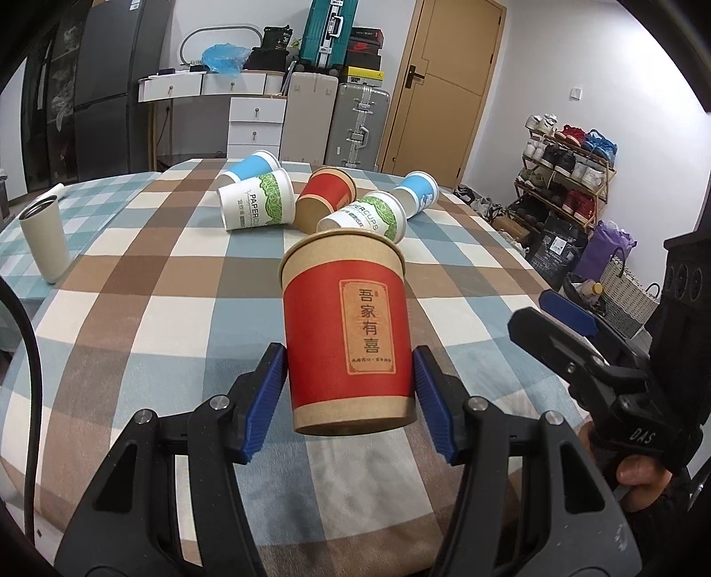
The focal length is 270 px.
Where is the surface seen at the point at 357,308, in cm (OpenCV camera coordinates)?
(0.3, 0.9, 11.7)

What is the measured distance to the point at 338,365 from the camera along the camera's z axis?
10.7 cm

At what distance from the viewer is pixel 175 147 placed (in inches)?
68.88

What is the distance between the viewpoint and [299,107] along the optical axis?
1.521m

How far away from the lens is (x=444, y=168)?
8.967 feet

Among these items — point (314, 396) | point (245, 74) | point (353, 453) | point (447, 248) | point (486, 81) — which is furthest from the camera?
point (486, 81)

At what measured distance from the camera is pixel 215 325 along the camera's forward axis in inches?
8.90

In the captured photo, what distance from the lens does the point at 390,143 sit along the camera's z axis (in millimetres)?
2465

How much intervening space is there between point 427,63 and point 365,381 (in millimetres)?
3018

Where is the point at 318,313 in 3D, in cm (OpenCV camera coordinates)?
(-1.4, 1.1, 11.8)

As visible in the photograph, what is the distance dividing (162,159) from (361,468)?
263.2 centimetres

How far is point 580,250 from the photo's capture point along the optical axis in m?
1.437

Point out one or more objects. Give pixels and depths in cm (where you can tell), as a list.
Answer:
- beige tumbler (45, 241)
- shoe rack (565, 168): 145.1 cm
- checked tablecloth (156, 310): 22.0 cm

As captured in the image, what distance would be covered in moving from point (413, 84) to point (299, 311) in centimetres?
288.0

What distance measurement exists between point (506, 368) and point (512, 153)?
286.6cm

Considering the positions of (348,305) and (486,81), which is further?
(486,81)

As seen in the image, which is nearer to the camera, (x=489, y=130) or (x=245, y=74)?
(x=245, y=74)

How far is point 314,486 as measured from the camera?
0.449ft
